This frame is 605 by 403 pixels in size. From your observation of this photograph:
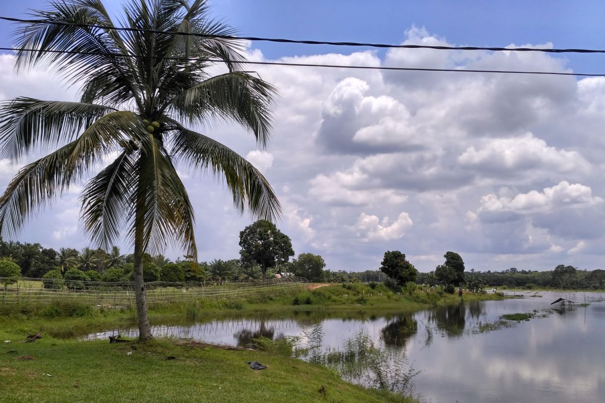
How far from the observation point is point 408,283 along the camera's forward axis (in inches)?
1905

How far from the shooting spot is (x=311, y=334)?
690 inches

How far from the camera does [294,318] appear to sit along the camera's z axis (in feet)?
94.3

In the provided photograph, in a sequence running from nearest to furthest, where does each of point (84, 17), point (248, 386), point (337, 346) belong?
point (248, 386), point (84, 17), point (337, 346)

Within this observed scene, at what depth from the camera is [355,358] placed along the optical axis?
14352 mm

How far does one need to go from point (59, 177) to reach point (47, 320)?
44.5 feet

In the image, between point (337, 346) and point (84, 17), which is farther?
point (337, 346)

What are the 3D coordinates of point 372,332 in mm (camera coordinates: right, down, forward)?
(3709, 6950, 22906)

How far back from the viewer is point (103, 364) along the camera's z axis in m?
7.75

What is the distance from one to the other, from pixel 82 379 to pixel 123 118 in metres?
4.29

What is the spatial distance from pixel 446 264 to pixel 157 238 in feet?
192

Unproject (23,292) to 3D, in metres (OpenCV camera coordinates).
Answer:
(-12.45, 4.09, 19.28)

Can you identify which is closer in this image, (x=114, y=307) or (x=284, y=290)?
(x=114, y=307)

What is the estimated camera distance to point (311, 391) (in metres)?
7.82

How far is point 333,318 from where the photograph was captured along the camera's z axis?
97.2 ft

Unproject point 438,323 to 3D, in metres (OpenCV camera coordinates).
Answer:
(9.15, 8.20, 29.05)

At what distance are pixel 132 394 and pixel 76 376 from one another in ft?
5.05

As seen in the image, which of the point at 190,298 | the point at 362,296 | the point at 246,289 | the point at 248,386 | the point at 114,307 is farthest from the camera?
the point at 362,296

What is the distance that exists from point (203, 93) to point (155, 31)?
105 inches

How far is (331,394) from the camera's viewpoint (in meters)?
8.06

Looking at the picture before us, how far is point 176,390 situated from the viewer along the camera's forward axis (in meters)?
6.38

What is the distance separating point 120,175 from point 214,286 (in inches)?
1089

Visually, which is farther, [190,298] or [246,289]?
[246,289]
